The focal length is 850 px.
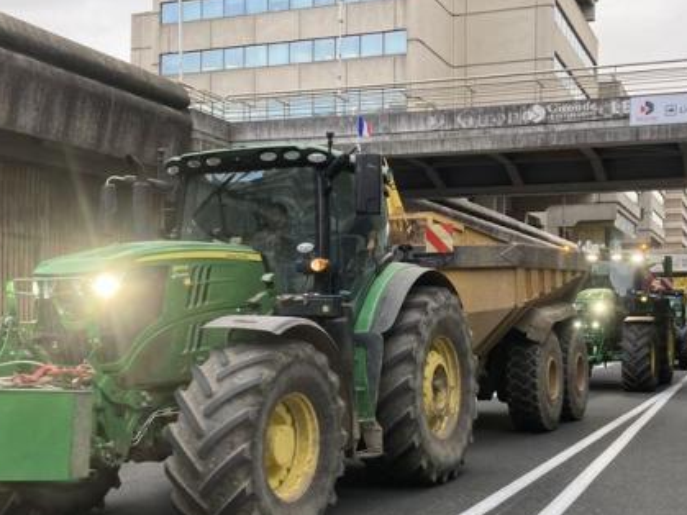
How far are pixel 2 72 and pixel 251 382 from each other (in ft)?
33.1

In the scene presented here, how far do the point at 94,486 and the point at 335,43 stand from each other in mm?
48656

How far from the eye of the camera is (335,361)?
5.97m

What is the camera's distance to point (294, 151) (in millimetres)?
6576

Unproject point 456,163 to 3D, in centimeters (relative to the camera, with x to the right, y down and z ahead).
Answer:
(319, -265, 2406)

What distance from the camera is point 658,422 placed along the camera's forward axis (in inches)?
469

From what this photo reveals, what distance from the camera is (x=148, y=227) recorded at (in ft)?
22.7

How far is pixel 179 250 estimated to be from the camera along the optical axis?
5635mm

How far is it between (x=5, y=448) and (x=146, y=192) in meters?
2.63

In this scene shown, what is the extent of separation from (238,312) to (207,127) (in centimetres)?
1470

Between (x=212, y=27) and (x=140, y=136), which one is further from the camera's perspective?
(x=212, y=27)

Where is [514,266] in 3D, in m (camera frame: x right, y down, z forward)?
(2.03, 0.11, 10.05)

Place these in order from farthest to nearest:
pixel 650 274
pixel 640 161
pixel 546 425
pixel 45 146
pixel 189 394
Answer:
pixel 640 161
pixel 650 274
pixel 45 146
pixel 546 425
pixel 189 394

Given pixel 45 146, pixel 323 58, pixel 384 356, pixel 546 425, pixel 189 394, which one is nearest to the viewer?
pixel 189 394

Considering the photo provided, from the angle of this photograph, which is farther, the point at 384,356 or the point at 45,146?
the point at 45,146

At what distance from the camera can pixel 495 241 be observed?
36.9ft

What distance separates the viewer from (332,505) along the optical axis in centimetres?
605

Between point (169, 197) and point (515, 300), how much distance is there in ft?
15.5

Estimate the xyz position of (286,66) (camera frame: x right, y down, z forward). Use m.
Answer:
(-3.44, -11.63, 53.32)

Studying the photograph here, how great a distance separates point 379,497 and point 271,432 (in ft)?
6.26

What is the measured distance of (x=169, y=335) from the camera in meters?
5.51

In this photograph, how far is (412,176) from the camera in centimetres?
2526

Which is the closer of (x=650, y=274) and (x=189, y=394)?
(x=189, y=394)
